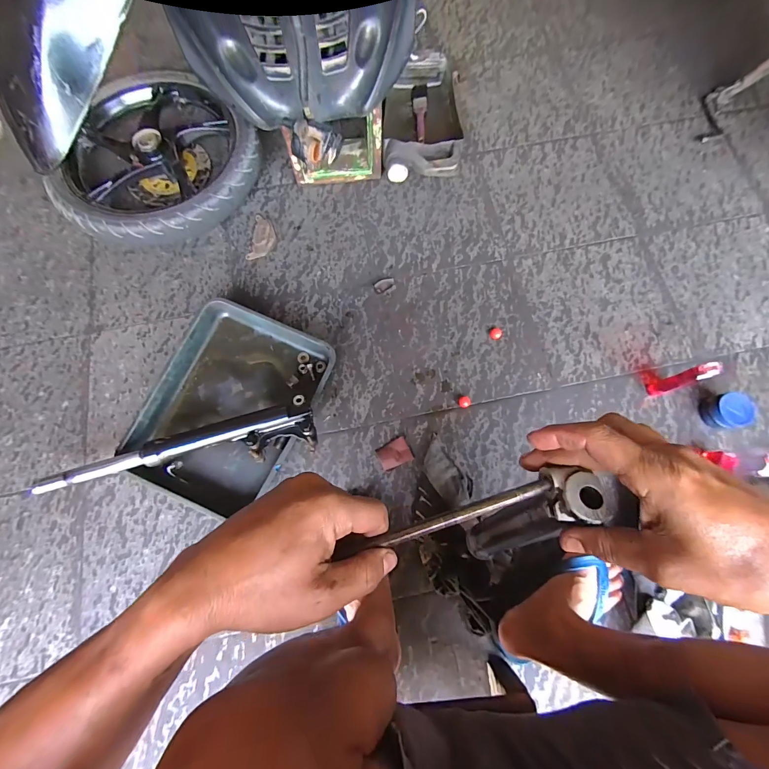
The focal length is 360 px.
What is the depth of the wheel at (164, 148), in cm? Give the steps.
Endpoints: (199, 80), (89, 235)
Real span ≈ 41.8 cm
Span in the image = √((199 − 89)² + (235 − 80)²) = 190 px
Distance from the camera = focal length × real span / span in the image = 360 × 41.8 / 190 = 79.2 cm
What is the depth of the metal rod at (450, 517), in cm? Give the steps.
Endpoints: (365, 547), (552, 483)
Real span ≈ 13.9 cm
Span in the image = √((552 − 365)² + (547 − 483)²) = 198 px
Distance from the camera = focal length × real span / span in the image = 360 × 13.9 / 198 = 25.3 cm
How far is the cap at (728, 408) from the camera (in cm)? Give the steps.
Endpoints: (699, 414), (756, 406)
Real span ≈ 10.6 cm
Span in the image = √((756 − 699)² + (414 − 406)²) = 58 px
Distance from the camera = focal length × real span / span in the image = 360 × 10.6 / 58 = 65.8 cm
